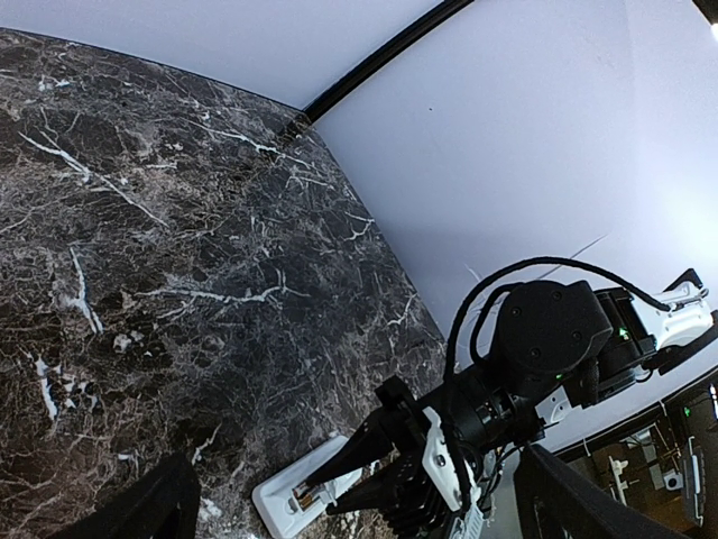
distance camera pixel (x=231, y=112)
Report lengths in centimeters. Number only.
54.7
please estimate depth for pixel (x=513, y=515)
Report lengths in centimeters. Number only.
58.6
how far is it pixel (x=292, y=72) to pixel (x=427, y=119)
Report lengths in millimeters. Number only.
310
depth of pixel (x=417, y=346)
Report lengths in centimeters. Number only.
64.3
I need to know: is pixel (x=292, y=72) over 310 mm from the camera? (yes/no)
Yes.
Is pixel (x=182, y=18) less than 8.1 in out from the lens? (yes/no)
No.
